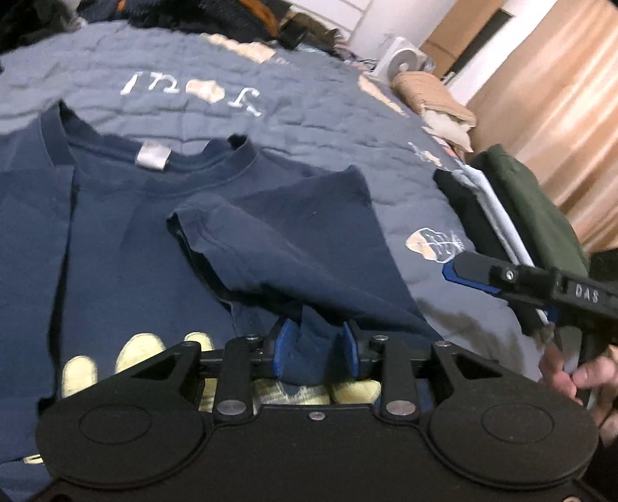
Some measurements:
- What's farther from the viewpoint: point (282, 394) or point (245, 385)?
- point (282, 394)
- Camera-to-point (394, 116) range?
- 73.7 centimeters
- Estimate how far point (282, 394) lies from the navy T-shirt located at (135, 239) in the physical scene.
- 12.7 centimeters
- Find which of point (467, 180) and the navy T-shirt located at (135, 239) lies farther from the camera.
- point (467, 180)
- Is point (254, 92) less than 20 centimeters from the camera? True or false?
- false
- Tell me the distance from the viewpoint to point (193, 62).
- 37.1 centimeters
